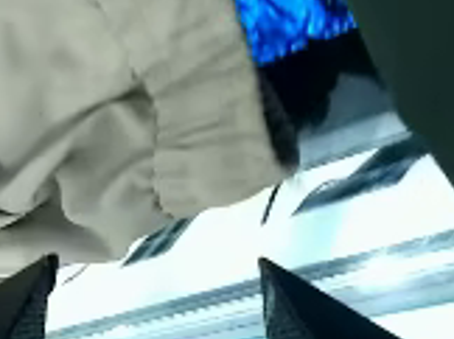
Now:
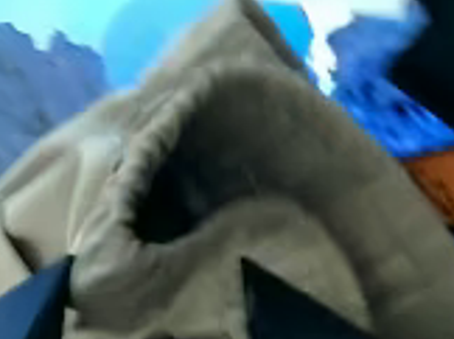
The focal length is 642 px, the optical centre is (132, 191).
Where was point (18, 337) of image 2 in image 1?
on the gripper
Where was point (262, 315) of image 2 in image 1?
on the gripper
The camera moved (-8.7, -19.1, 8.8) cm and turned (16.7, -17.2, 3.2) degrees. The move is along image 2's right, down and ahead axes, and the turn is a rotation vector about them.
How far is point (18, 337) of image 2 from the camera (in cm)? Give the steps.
Match in image 1: it moves with the camera, so can't triangulate
Estimated depth ≈ 12.2 cm
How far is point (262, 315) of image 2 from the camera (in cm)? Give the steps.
Match in image 1: it moves with the camera, so can't triangulate
Estimated depth ≈ 14.5 cm
